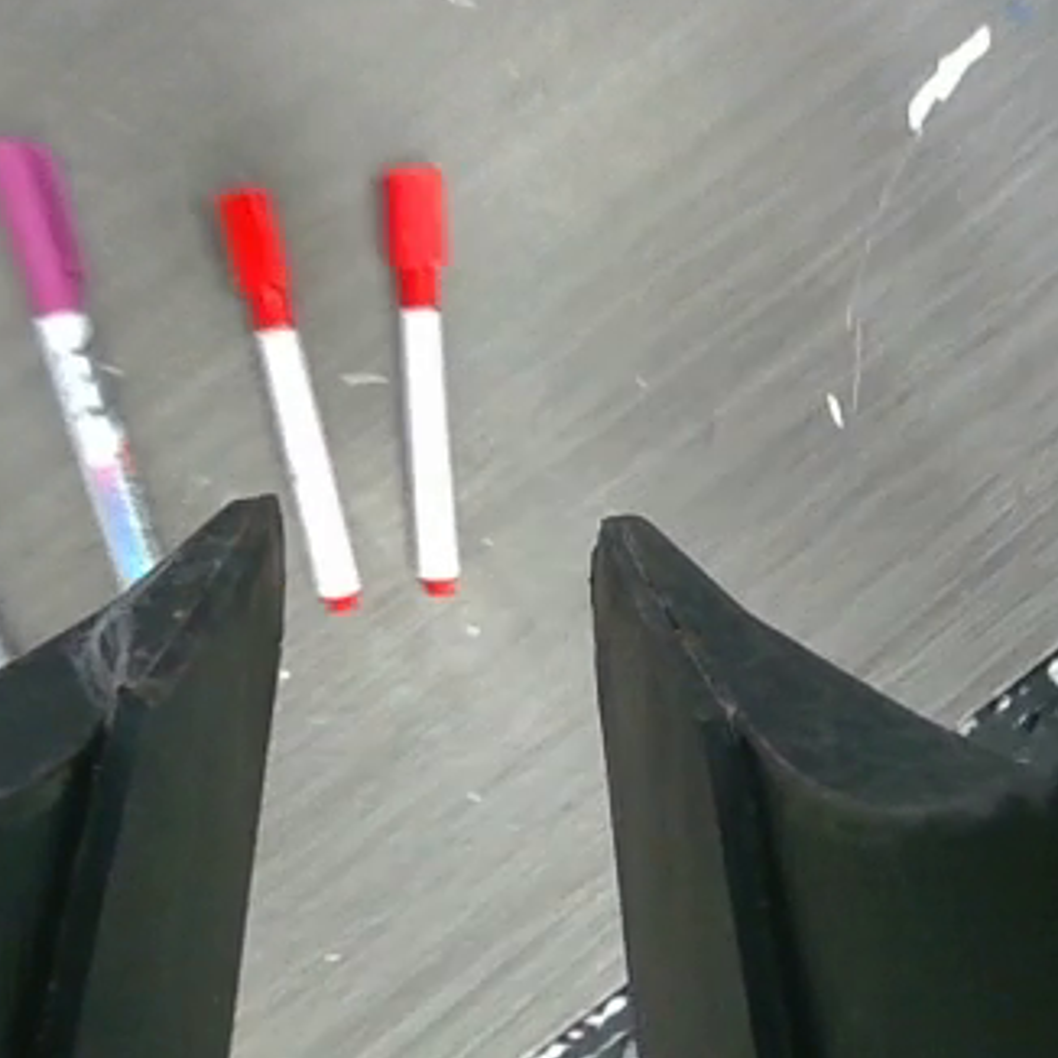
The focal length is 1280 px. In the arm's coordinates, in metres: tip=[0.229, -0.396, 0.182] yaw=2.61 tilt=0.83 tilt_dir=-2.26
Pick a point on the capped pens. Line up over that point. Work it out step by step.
Capped pens: at (293, 420)
Going straight down, the gripper lands at: (315, 400)
Offset right in the image: about -0.006 m
Offset up in the image: about -0.004 m
Image right, in the arm's axes = (cos(yaw), sin(yaw)) = (cos(2.61), sin(2.61)) = (-0.862, 0.507)
Image up, in the arm's axes = (-sin(yaw), cos(yaw)) = (-0.507, -0.862)
Move = offset right * image right + offset up * image up = -0.006 * (-0.862, 0.507) + (-0.004) * (-0.507, -0.862) = (0.007, 0.000) m
Goal = tip + move = (0.229, -0.396) + (0.007, 0.000) = (0.236, -0.396) m
Length of the move = sqrt(0.007^2 + 0.000^2) = 0.007 m
Lined up already (within 0.02 m)? 0.007 < 0.02, so yes
